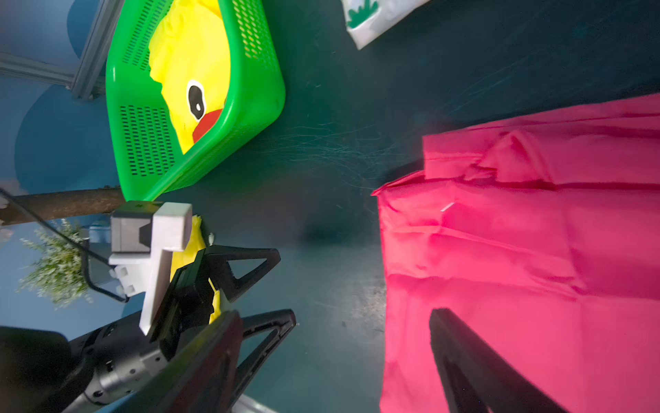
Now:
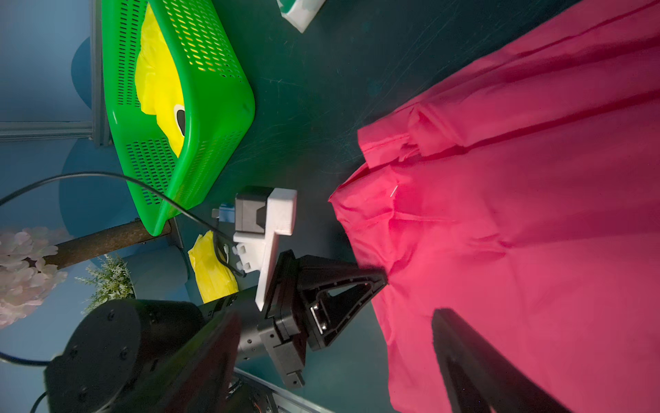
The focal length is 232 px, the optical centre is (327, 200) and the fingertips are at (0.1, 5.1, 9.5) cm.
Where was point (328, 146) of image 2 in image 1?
[357, 160]
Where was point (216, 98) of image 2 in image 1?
[254, 86]
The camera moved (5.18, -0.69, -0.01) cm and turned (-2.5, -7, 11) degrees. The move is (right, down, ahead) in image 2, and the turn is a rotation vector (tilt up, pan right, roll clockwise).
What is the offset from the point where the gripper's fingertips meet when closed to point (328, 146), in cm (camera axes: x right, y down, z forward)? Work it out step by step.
Same point in image 1: (357, 160)
Lens distortion: small
With the camera's turn undone = (357, 160) rotated by (2.5, 7, -11) degrees = (377, 141)
Parallax in x = 377 - 328 = 49 px
Pixels from centre = 377 - 327 = 50 px
Depth = (focal length * move right - pixels from centre * move ahead) / parallax = (232 * 5.18 - 50 * (-0.01)) / 49 = (1201.76 - (-0.5)) / 49 = 1202.26 / 49 = 24.5 cm
Right of the camera ~ 0.0 cm
Down from the camera ~ -5.3 cm
From the fingertips = (right, down, depth) - fingertips = (0.0, -5.3, 24.5) - (0.1, 5.1, 9.5) = (-0.1, -10.4, 15.0) cm
Between the fingers? no
